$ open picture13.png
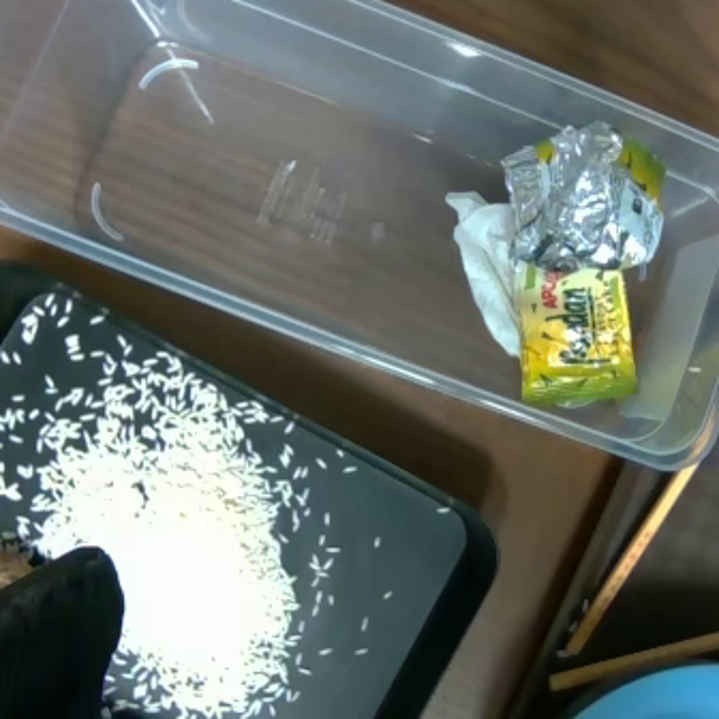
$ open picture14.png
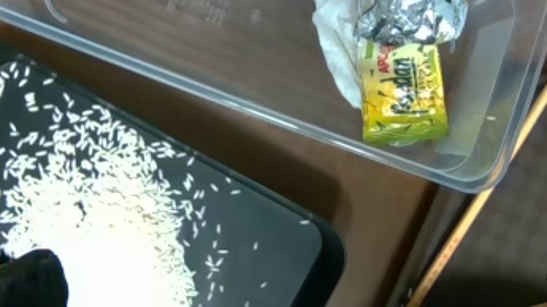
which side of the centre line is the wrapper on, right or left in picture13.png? Right.
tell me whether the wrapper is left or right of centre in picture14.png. Right.
